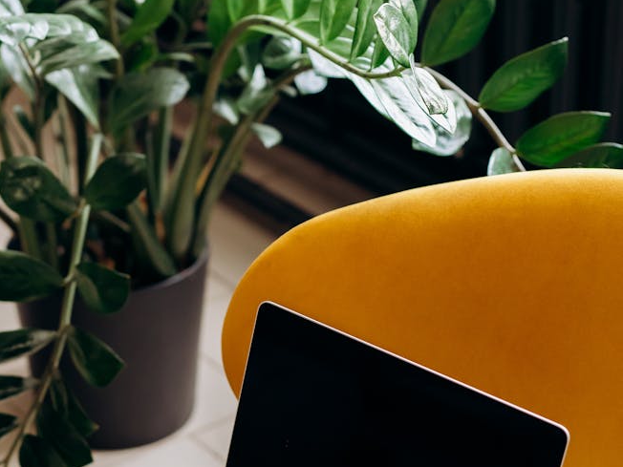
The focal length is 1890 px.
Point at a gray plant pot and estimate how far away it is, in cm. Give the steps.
Location: (145, 356)
Edges: (99, 447), (205, 251)
Size in the image = √((205 - 99)² + (447 - 251)²) = 223 px
Real size ≈ 27.9 cm
Distance = focal length · real size / size in the image = 1890 · 27.9 / 223 = 236.5 cm
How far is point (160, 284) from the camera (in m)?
2.286
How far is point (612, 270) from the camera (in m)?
1.510
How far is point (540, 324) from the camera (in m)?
1.549
